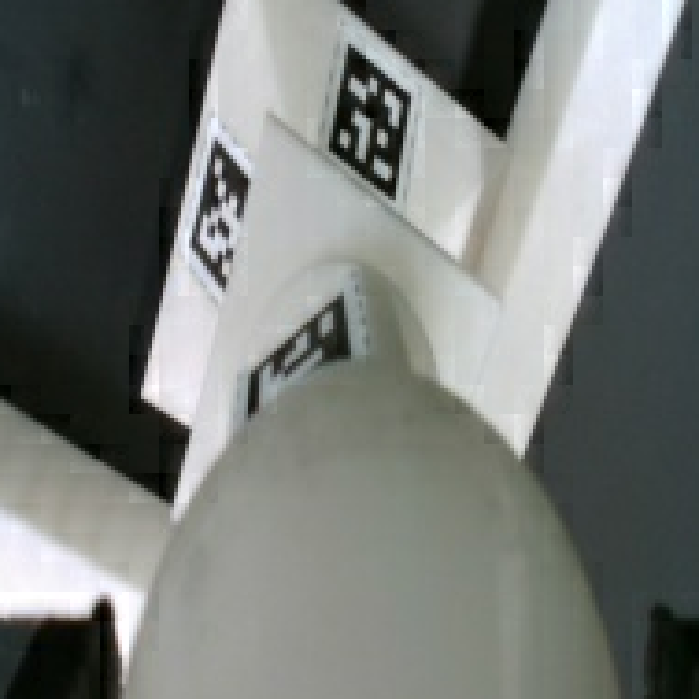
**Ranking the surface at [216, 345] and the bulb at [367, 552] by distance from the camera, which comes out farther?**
the surface at [216, 345]

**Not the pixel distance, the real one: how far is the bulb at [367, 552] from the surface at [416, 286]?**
approximately 7.3 cm

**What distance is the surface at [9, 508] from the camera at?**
approximately 16.3 cm

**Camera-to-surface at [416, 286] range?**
approximately 12.3 cm

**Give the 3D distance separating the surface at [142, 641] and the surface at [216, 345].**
approximately 6.5 cm

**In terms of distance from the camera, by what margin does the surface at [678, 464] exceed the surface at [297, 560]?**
approximately 16.2 cm

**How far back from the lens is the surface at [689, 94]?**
approximately 18.6 cm

